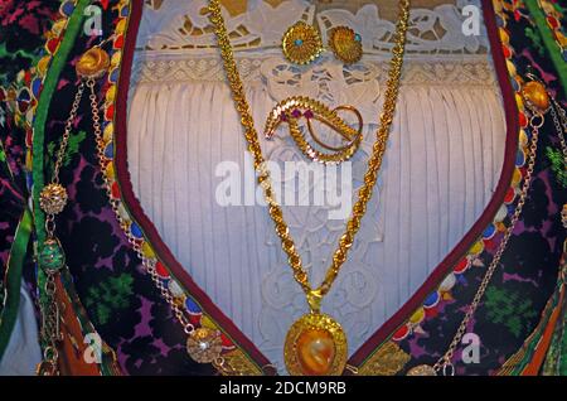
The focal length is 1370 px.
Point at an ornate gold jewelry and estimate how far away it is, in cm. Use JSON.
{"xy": [323, 116], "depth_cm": 73.4}
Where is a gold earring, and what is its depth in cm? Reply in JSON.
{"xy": [301, 43], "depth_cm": 75.1}
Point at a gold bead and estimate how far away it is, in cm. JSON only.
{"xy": [204, 344], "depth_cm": 72.4}
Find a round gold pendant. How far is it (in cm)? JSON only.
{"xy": [315, 347], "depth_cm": 72.1}
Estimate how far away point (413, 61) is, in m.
0.767
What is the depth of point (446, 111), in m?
0.745
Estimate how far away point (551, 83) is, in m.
0.767
